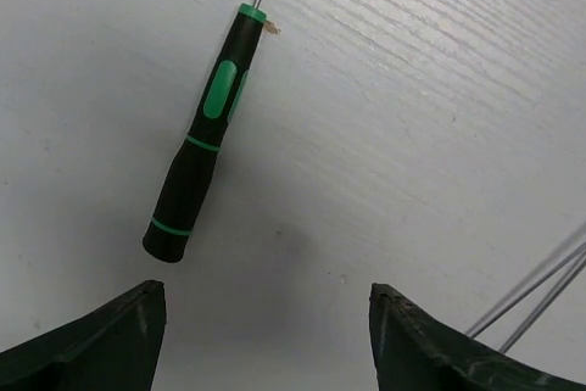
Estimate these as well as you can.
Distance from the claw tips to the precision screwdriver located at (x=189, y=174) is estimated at 0.058 metres.
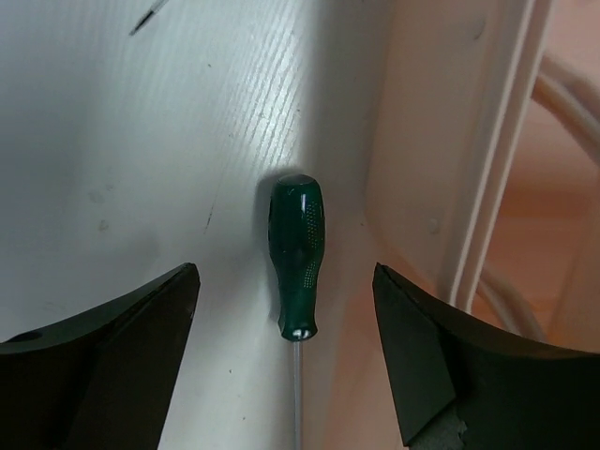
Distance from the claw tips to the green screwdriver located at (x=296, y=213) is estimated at 0.046 metres.
